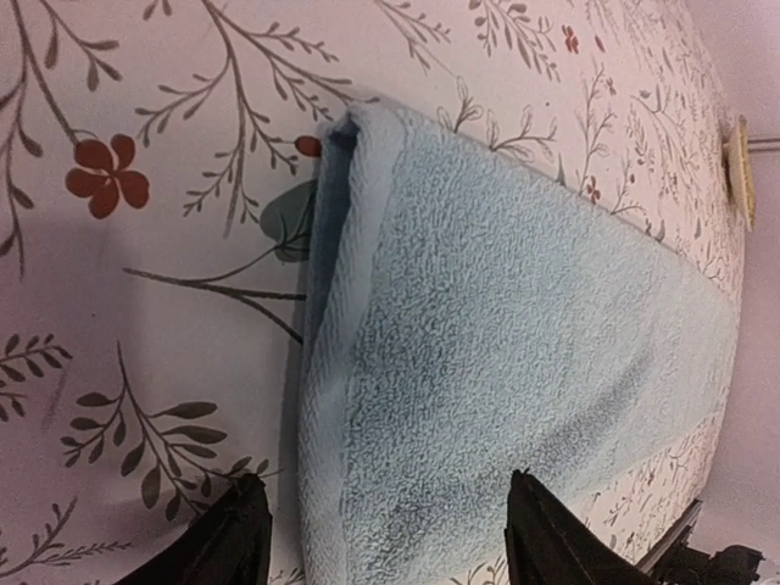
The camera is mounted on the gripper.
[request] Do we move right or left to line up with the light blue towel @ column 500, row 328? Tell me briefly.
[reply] Confirmed: right.
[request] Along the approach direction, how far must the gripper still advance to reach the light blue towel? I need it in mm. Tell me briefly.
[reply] 55 millimeters ahead.
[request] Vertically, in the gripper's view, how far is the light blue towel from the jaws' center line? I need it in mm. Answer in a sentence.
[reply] The light blue towel is 16 millimeters up.
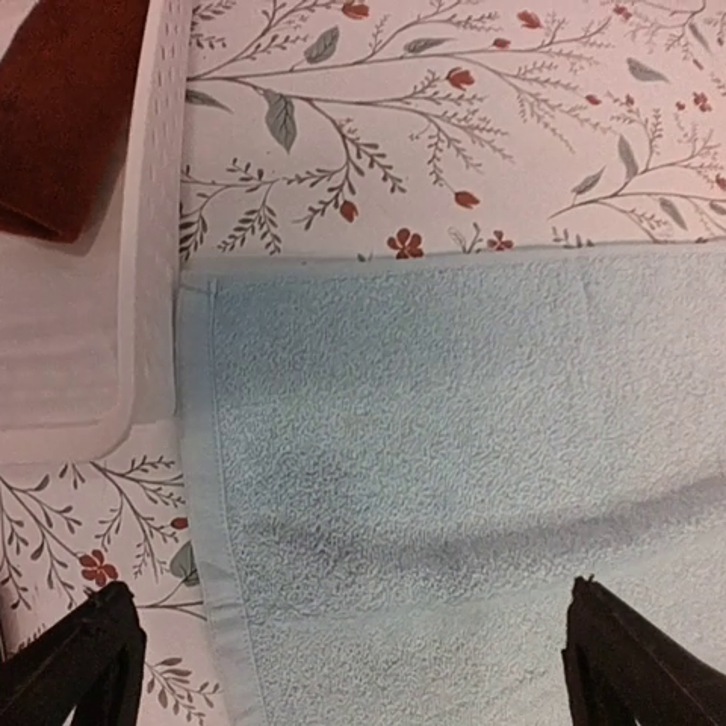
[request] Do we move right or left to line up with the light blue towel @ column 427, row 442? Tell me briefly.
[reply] Confirmed: right.
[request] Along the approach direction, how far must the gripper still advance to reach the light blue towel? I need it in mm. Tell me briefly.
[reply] 121 millimeters ahead.
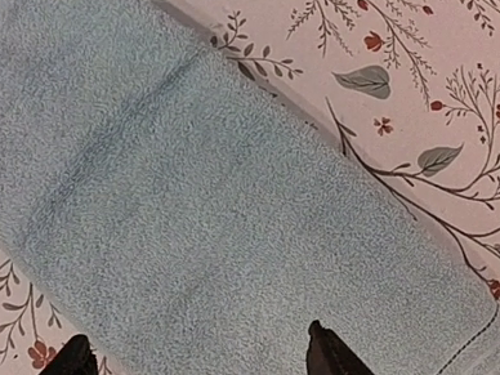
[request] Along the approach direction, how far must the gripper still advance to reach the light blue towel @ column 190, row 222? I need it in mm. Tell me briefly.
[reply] 117 millimeters ahead.
